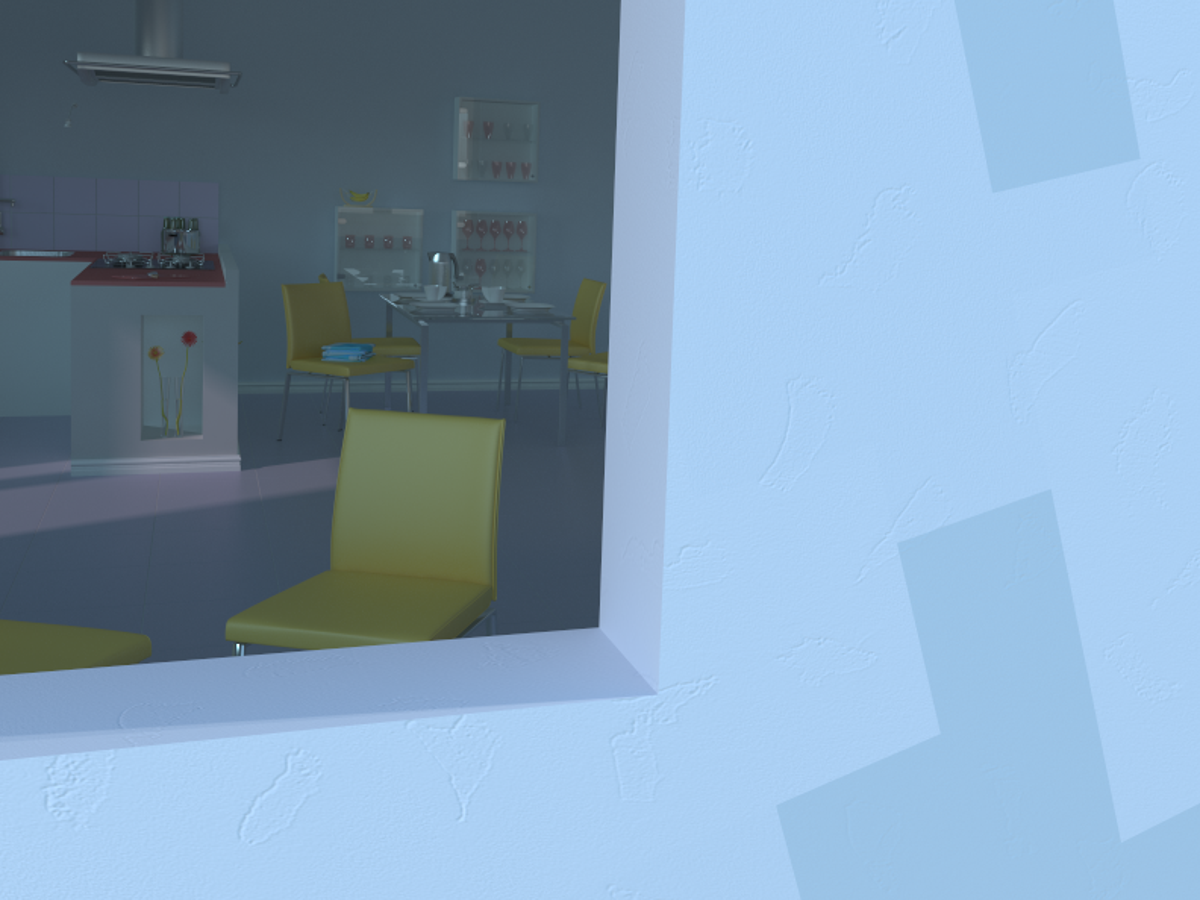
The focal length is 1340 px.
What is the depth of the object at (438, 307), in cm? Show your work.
Endpoints: (408, 304), (463, 307)
True size ≈ 25.7 cm
Size in pixels = √((463 − 408)² + (307 − 304)²) = 55 px
Depth = focal length × true size ÷ size in pixels = 1340 × 25.7 ÷ 55 = 626.1 cm
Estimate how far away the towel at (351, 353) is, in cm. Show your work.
Endpoints: (323, 353), (372, 353)
True size ≈ 21.8 cm
Size in pixels = 372 − 323 = 49 px
Depth = focal length × true size ÷ size in pixels = 1340 × 21.8 ÷ 49 = 596.2 cm
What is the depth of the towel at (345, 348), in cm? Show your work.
Endpoints: (322, 348), (373, 349)
True size ≈ 22.7 cm
Size in pixels = √((373 − 322)² + (349 − 348)²) = 51 px
Depth = focal length × true size ÷ size in pixels = 1340 × 22.7 ÷ 51 = 596.4 cm
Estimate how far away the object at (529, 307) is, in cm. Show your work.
Endpoints: (506, 306), (554, 307)
True size ≈ 23.0 cm
Size in pixels = √((554 − 506)² + (307 − 306)²) = 48 px
Depth = focal length × true size ÷ size in pixels = 1340 × 23.0 ÷ 48 = 642.1 cm
